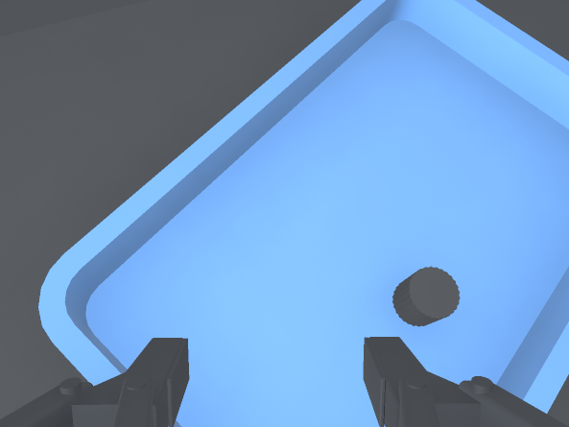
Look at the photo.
Which is nearest the camera out of the cap seen at (426, 296) and the tray seen at (353, 215)? the cap
Which sits in front relative to the camera, the spot at (314, 235) or the spot at (196, 401)? the spot at (196, 401)
Which is at a greater distance from the camera, the spot at (201, 111) or the spot at (515, 343)? the spot at (201, 111)
The tray seen at (353, 215) and the cap seen at (426, 296): distance? 4.4 cm
How far are the spot at (314, 235) and the spot at (357, 248) from each other? 1.7 cm
Give an estimate of the distance between the spot at (196, 401) and the spot at (515, 343). 11.6 cm
Quick sanity check: the spot at (309, 67) more than 10 cm out from the camera? yes
Find the distance between the spot at (498, 31) and the spot at (201, 111). 13.3 cm
